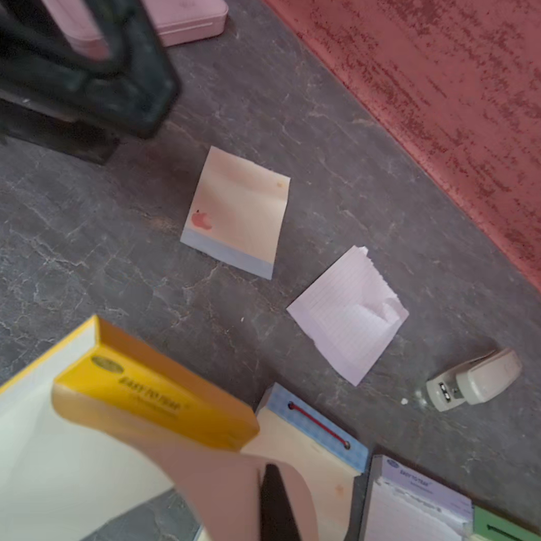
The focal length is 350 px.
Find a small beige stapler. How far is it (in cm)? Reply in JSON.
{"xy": [475, 381], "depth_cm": 30.5}
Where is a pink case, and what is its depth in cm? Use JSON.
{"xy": [186, 13], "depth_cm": 38.2}
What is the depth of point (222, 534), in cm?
6.7
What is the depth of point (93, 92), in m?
0.065
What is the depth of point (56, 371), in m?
0.105
